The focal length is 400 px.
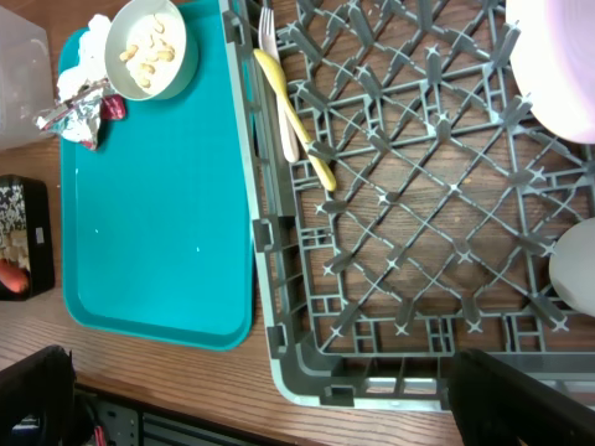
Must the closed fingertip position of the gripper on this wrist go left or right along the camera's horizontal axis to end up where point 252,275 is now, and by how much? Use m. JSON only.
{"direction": "left", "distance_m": 0.043}

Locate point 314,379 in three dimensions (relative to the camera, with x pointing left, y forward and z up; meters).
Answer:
(-0.015, 0.376, -0.145)

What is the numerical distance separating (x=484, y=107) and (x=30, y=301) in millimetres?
665

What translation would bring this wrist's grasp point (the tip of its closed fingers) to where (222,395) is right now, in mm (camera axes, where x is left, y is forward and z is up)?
(83, 390, -177)

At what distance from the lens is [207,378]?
1.611ft

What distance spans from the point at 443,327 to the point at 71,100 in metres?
0.517

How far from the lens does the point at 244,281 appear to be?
467mm

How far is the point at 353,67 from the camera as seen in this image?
1.327 feet

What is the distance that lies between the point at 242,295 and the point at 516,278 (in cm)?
27.7

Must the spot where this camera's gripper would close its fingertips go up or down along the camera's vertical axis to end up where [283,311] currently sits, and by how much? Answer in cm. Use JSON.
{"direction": "down", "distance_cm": 4.7}

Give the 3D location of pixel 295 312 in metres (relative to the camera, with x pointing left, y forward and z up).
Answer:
(0.003, 0.403, -0.090)

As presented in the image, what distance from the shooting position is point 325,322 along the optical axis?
42.9cm

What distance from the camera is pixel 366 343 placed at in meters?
0.416

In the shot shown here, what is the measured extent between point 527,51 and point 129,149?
0.444 meters

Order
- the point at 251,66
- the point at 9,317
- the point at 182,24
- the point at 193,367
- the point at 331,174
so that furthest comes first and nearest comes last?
the point at 9,317, the point at 193,367, the point at 182,24, the point at 331,174, the point at 251,66

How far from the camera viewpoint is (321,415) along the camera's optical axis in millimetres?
443

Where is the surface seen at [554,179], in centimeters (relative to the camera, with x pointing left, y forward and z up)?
(-21.4, 35.5, 3.7)

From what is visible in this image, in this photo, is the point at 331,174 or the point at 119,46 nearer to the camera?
the point at 331,174

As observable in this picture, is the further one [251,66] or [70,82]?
[70,82]

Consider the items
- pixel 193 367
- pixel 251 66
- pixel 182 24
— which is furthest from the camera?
pixel 193 367

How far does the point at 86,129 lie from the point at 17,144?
159mm

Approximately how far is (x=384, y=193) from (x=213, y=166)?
20.3 centimetres

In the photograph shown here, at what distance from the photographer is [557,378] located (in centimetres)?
32.2

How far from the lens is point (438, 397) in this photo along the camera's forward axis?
315 millimetres

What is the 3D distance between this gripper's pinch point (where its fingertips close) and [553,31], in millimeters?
322

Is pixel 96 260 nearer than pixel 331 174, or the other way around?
pixel 331 174

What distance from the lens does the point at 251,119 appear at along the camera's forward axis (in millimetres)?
363
